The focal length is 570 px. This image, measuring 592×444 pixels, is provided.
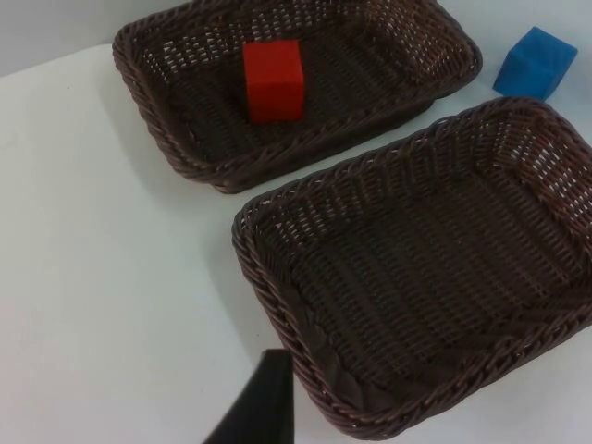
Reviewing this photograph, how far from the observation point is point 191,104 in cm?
53.5

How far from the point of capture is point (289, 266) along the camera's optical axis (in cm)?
45.4

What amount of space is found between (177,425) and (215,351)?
58mm

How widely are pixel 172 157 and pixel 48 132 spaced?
173mm

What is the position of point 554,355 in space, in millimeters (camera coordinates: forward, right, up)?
(439, 195, -94)

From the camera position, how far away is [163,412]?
0.41 meters

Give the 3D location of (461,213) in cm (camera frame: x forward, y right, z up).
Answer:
(48.6, 13.8, 1.7)

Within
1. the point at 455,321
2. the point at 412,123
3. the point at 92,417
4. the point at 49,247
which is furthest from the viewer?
the point at 412,123

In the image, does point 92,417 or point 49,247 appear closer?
point 92,417

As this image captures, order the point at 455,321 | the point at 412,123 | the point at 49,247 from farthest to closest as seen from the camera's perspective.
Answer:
the point at 412,123, the point at 49,247, the point at 455,321

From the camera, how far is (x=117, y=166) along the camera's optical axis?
518 mm

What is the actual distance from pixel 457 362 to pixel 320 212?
0.15 metres

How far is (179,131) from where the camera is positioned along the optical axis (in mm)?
503

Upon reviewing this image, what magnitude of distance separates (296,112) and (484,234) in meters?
0.20

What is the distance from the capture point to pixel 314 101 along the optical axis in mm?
541

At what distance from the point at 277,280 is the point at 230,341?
6.4 centimetres

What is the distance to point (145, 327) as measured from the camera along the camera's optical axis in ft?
1.45

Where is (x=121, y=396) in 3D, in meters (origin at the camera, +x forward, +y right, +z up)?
(0.415, -0.129, -0.119)

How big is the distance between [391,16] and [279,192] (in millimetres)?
255

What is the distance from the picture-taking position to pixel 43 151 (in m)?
0.52

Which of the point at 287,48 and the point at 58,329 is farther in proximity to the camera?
the point at 287,48

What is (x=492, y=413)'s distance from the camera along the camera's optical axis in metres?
0.42

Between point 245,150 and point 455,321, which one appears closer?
point 455,321
